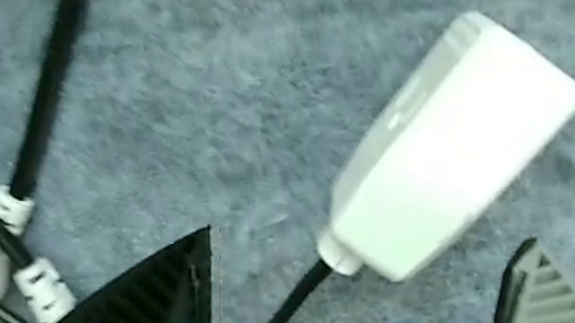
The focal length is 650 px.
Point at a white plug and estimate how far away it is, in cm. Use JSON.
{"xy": [450, 154], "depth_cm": 10.8}
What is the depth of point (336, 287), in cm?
15.0
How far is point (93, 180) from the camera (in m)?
0.152
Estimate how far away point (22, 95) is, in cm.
15.0
